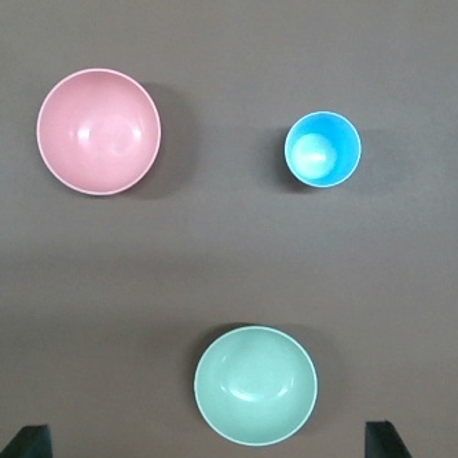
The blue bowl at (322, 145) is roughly 8.5 cm across.
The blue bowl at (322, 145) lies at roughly 60.3 cm from the camera.
